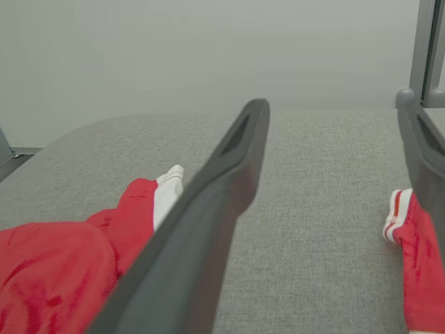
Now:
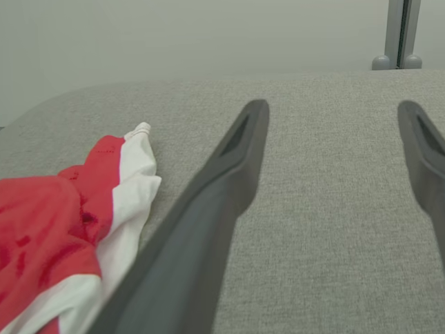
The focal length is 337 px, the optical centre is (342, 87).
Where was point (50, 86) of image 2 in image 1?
[74, 110]
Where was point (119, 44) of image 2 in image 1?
[144, 71]
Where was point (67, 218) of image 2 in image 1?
[101, 277]
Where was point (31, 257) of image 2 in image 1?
[63, 324]
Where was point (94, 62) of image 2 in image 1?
[119, 88]
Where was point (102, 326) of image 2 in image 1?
on the gripper
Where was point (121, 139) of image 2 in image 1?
[153, 183]
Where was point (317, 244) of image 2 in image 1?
[364, 314]
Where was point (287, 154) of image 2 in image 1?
[325, 204]
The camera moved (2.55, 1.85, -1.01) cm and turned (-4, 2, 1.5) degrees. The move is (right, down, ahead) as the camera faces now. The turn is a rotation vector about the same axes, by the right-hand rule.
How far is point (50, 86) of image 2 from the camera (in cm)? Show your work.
Match in image 1: (74, 110)
Lens distortion: too large to triangulate
Estimated depth ≈ 74.8 cm
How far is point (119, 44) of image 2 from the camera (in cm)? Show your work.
Match in image 1: (144, 71)
Lens distortion: small
With the camera's turn undone = (144, 71) rotated by (4, -2, -1.5) degrees = (126, 52)
Shift in y = 52 - 44 = 8 px, too small to triangulate
Estimated depth ≈ 70.4 cm
